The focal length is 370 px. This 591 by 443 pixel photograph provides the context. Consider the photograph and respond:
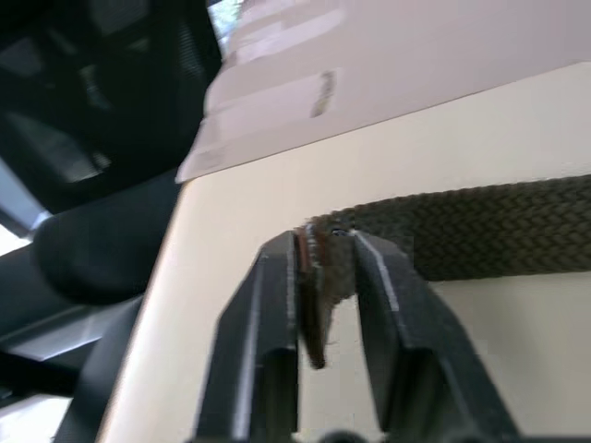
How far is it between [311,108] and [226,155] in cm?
6.9

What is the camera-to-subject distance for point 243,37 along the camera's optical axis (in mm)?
427

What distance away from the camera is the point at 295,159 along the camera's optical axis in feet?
0.74

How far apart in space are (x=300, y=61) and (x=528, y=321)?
0.28 meters

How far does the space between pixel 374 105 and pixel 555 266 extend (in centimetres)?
14.7

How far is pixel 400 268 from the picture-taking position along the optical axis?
0.247 feet

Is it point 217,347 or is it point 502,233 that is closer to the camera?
point 217,347

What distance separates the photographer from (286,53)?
1.125ft

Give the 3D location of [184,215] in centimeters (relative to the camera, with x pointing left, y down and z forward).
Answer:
(7.2, -0.3, 23.7)

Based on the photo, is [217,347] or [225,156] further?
[225,156]

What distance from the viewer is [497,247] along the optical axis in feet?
0.40

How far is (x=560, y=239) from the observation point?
0.12 m

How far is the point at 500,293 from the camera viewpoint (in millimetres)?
120

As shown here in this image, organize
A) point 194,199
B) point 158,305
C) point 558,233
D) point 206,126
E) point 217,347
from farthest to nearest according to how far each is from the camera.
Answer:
1. point 206,126
2. point 194,199
3. point 158,305
4. point 558,233
5. point 217,347

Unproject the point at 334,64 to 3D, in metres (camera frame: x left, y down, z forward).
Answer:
(-0.032, -0.125, 0.290)

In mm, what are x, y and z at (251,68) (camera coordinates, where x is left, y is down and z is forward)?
(42, -147, 352)

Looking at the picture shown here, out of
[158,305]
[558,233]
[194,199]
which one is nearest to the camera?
[558,233]

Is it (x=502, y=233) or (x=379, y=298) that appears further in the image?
(x=502, y=233)

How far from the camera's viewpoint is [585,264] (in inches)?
4.45

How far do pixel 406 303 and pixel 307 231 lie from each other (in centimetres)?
3.9

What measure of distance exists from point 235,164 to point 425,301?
0.20 metres

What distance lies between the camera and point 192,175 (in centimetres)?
26.3

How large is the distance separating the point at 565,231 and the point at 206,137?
25.0 cm
